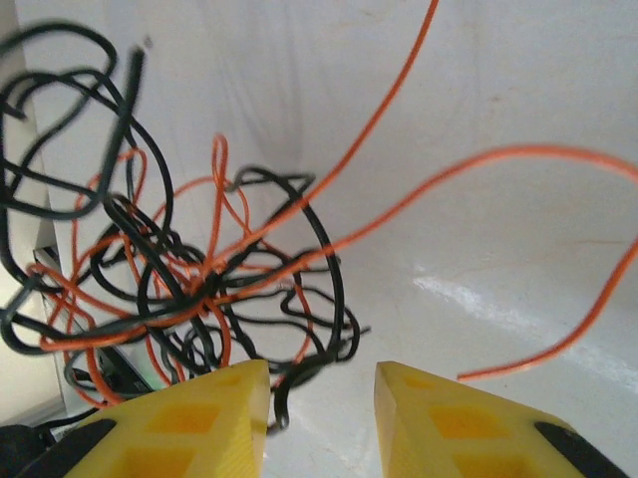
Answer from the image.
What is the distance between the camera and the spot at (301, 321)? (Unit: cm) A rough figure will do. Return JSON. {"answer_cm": 19}
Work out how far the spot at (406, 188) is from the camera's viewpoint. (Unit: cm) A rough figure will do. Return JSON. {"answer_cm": 13}
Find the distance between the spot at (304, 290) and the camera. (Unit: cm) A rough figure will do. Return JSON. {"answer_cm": 18}
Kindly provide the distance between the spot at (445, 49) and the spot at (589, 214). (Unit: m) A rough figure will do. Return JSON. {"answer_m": 0.06}
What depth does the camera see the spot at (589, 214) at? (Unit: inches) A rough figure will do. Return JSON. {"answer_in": 4}
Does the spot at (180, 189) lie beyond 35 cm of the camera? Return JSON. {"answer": false}
